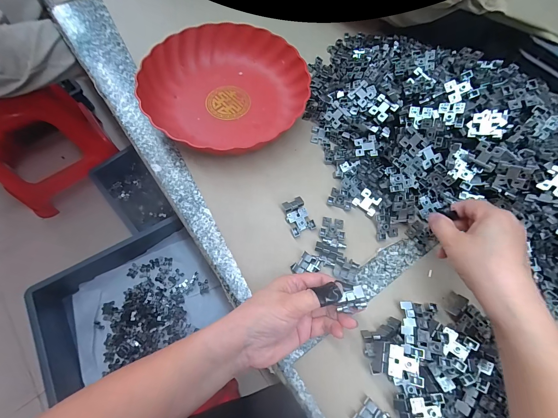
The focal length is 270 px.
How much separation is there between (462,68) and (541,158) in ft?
0.488

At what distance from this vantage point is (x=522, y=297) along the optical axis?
218 mm

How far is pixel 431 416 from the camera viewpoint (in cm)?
26.1

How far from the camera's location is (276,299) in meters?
0.251

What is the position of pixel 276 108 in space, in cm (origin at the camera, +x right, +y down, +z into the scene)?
(-0.4, -16.2, 44.1)

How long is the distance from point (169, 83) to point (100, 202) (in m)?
1.161

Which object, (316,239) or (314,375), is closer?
(314,375)

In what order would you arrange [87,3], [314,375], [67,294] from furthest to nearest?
1. [67,294]
2. [87,3]
3. [314,375]

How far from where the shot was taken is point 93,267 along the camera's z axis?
0.940 m

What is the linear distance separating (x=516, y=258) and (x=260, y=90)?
1.306ft

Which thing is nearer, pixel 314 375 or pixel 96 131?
pixel 314 375

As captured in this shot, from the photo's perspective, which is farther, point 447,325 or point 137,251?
point 137,251

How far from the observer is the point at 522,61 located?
0.384m

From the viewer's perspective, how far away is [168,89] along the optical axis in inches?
17.50

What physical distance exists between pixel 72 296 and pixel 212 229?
85.8 cm

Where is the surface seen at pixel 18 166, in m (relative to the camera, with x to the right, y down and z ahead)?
(-1.156, -0.187, 1.214)

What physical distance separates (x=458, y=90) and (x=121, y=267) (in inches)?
41.78

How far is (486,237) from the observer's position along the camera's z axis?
24.0cm

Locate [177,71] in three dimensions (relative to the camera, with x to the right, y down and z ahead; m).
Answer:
(-0.170, -0.229, 0.457)

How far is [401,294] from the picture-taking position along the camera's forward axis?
0.330m

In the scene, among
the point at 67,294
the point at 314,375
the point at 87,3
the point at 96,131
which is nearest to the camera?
the point at 314,375

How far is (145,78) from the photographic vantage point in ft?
1.351

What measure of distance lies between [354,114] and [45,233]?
4.834 ft
